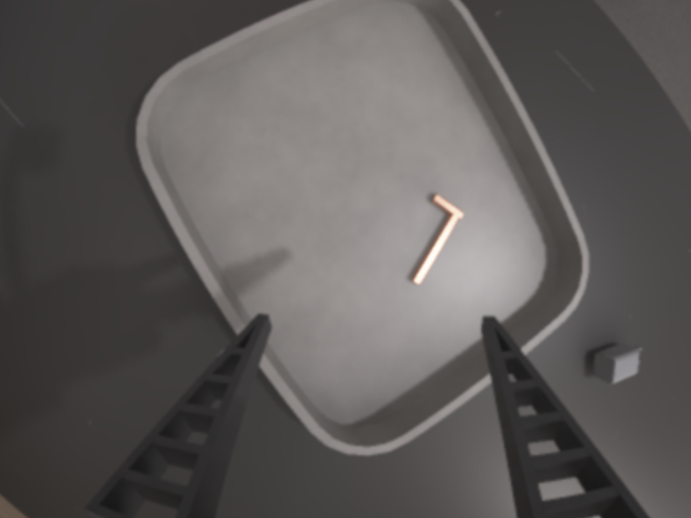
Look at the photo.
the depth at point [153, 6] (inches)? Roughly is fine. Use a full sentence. The distance between the lens and point [153, 6] is 8in.
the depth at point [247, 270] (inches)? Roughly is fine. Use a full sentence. The distance between the lens and point [247, 270] is 9in.
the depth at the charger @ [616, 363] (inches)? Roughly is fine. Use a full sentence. The distance between the lens and the charger @ [616, 363] is 10in.
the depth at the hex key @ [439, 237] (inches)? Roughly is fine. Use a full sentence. The distance between the lens and the hex key @ [439, 237] is 10in.
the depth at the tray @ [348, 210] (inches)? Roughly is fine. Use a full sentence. The distance between the lens and the tray @ [348, 210] is 9in.
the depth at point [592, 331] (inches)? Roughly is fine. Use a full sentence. The distance between the lens and point [592, 331] is 11in.
